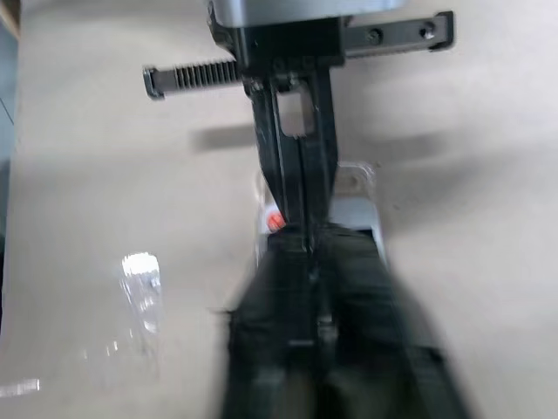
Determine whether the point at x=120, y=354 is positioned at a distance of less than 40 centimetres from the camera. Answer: Yes
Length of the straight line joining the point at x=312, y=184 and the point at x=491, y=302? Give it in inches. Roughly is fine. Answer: 4
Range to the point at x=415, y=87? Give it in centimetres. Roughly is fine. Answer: 19
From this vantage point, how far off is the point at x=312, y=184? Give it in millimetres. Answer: 128
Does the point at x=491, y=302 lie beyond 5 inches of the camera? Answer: Yes
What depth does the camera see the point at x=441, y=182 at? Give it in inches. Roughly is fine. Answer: 7
